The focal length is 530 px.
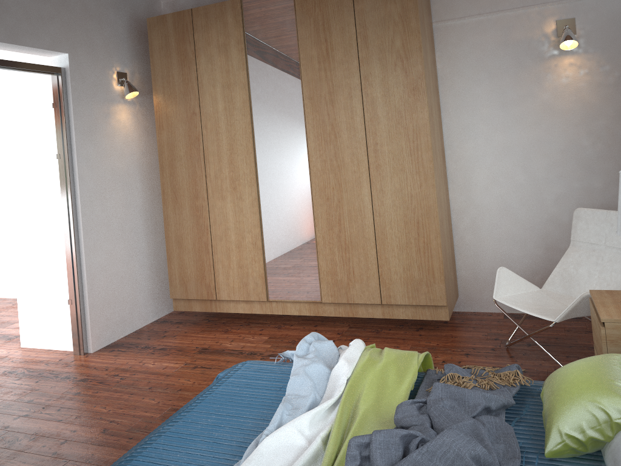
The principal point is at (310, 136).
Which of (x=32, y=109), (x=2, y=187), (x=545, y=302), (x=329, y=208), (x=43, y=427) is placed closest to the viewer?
(x=43, y=427)

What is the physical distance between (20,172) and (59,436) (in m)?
2.12

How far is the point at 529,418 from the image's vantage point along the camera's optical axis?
1893 mm

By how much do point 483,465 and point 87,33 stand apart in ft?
12.6

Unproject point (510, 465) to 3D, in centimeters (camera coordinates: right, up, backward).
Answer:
(56, -91, -147)

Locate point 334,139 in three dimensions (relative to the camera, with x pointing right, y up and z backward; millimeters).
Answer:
(169, -16, -3738)

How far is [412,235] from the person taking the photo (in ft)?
11.6

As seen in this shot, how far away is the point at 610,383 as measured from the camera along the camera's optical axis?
169 cm

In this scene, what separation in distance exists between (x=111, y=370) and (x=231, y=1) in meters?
2.72

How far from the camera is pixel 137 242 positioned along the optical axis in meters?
4.38

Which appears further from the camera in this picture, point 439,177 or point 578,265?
point 439,177

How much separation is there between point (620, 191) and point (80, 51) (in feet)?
11.9

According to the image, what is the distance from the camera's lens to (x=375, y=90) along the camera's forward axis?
362 centimetres

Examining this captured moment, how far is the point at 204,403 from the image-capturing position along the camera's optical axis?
2228 millimetres

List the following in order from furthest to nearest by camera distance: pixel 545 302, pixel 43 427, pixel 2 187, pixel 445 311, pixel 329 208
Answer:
pixel 2 187
pixel 329 208
pixel 445 311
pixel 545 302
pixel 43 427

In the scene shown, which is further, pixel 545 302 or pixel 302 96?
pixel 302 96

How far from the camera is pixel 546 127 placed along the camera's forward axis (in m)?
3.77

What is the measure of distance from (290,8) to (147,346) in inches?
106

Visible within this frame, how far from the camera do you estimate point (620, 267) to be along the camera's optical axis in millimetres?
3014

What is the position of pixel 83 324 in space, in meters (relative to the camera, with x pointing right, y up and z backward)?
(-1.65, -1.36, -3.83)

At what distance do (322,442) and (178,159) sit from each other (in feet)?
9.29

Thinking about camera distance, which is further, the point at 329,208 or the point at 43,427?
the point at 329,208

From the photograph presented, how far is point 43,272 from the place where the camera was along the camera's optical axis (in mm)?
4012
